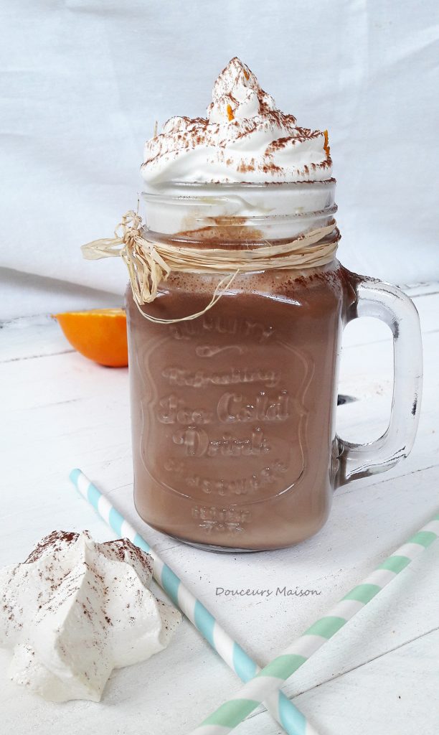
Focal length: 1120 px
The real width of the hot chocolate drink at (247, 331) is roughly 3.8 in.
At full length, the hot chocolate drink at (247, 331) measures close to 6.5 in.
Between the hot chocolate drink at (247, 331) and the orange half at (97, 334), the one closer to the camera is the hot chocolate drink.
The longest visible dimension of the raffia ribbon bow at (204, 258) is 3.2 in.
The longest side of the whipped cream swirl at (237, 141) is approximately 2.3 in.
